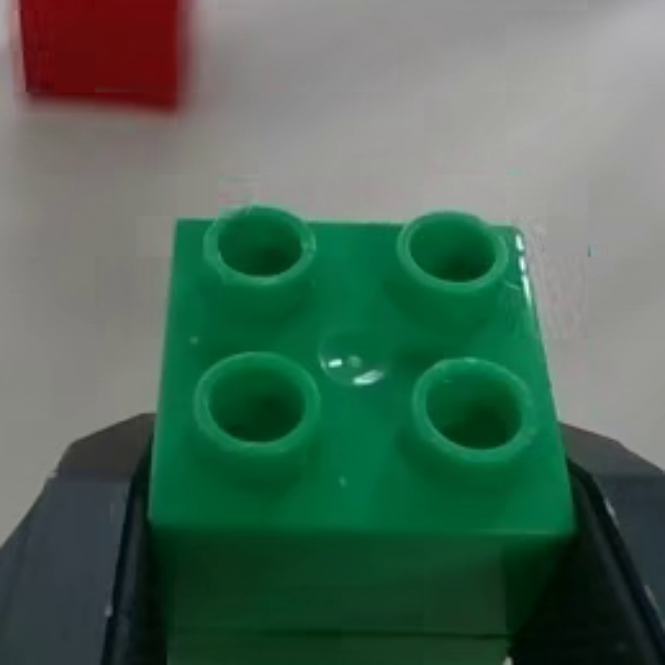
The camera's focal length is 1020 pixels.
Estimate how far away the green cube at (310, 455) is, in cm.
7.6
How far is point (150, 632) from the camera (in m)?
0.075
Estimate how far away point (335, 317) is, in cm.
8.3
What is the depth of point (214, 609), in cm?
8.2
